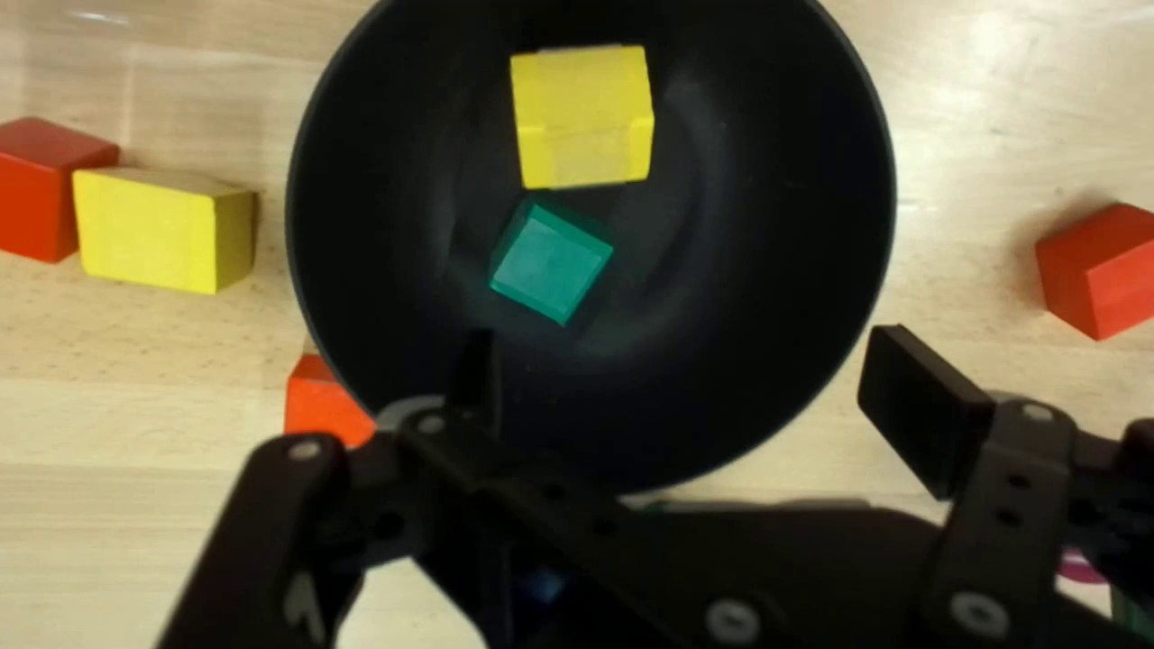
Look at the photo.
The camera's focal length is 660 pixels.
Which way should the wrist camera pan, right or left, to bring the red block near <46, 150> to the middle of the image? left
Interpolating halfway from the orange-red block near <1095, 258> toward the red block near <46, 150>, is the new point to the right or left of where you started? left
Which way would you flick the yellow block near <582, 102>, left or right from the camera's view, to shrink its gap to the orange-red block near <1095, 258>? right
